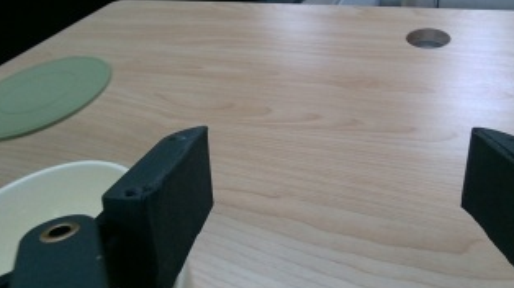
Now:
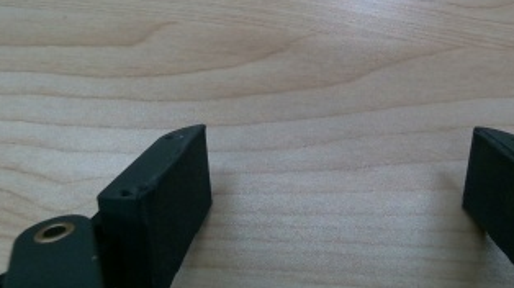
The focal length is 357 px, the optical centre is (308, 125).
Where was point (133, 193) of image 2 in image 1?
on the gripper
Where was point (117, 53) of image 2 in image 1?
[450, 258]
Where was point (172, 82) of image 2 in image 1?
[495, 285]
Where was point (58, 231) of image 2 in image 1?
on the gripper
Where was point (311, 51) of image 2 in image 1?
out of view
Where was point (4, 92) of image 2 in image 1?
[391, 277]
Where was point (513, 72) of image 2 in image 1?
out of view
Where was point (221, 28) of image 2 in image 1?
hidden
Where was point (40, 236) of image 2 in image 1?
on the gripper
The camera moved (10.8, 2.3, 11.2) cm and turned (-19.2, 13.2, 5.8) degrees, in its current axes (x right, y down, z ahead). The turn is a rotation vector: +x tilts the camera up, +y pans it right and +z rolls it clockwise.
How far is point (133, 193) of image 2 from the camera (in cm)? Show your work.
Match in image 1: it moves with the camera, so can't triangulate
Depth by eye ≈ 6.1 cm
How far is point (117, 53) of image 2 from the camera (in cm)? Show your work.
Match in image 1: (450, 258)
Lens distortion: small
Without the rotation = (450, 258) rotated by (19.2, -13.2, -5.8) degrees = (361, 119)
Shift in x = 361 - 117 = 244 px
Pixels from centre = 361 - 308 = 53 px
Depth = (focal length × move right - pixels from centre × move ahead) / shift = (357 × 10.8 - 53 × 11.2) / 244 = (3855.6 - 593.6) / 244 = 3262 / 244 = 13.4 cm
